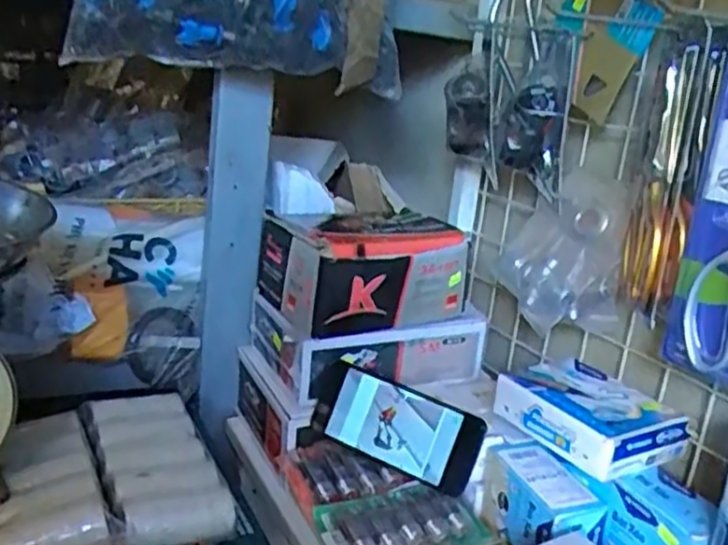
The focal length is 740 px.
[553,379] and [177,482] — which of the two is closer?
[177,482]

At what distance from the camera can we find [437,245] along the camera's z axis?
0.764m

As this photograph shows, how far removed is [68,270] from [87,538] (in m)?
0.321

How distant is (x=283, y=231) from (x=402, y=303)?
0.145m

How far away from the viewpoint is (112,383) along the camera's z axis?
83.8 cm

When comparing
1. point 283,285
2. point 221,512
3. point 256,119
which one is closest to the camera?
point 221,512

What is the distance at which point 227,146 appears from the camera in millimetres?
831

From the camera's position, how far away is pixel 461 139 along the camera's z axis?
843 mm

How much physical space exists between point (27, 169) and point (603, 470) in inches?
34.84

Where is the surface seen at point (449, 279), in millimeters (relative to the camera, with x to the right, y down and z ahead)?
(89, 7, 772)

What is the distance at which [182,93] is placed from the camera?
1.443 metres

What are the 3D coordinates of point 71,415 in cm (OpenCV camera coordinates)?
(-29.1, 14.3, 73.4)

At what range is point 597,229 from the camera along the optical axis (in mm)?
679

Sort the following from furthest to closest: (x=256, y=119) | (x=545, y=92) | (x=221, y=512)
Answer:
(x=256, y=119) → (x=545, y=92) → (x=221, y=512)

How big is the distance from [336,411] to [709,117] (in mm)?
416

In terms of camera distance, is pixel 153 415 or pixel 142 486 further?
pixel 153 415

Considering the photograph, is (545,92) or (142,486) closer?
(142,486)

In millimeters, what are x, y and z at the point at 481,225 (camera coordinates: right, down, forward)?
(151, -61, 950)

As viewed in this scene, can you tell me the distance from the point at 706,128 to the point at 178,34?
0.497 metres

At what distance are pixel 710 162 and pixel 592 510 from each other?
29.3cm

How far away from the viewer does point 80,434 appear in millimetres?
697

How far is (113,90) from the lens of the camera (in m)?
1.354

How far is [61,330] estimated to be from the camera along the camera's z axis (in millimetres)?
779
